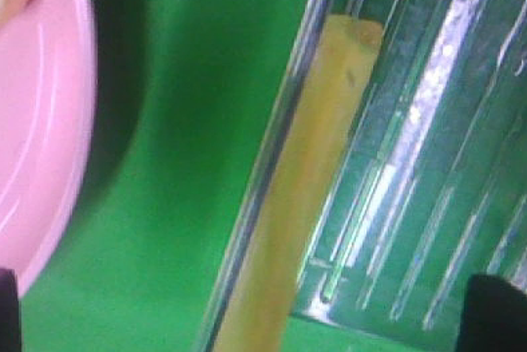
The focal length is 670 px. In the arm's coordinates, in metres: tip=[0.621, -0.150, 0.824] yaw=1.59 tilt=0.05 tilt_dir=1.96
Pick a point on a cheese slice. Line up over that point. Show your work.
Cheese slice: at (285, 254)
Where the gripper would land: (244, 323)
Gap right in the image ≈ 0.007 m
Gap up in the image ≈ 0.015 m
Image right, in the arm's axes = (cos(yaw), sin(yaw)) = (cos(1.59), sin(1.59)) = (-0.019, 1.000)
Image up, in the arm's axes = (-sin(yaw), cos(yaw)) = (-1.000, -0.019)
Move = gap right * image right + gap up * image up = 0.007 * (-0.019, 1.000) + 0.015 * (-1.000, -0.019) = (-0.015, 0.007) m
New position = tip + move = (0.621, -0.150) + (-0.015, 0.007) = (0.606, -0.143) m
Distance to move = sqrt((-0.015)^2 + 0.007^2) = 0.017 m
Lined up to begin with (within 0.02 m)? 0.017 < 0.02, so yes
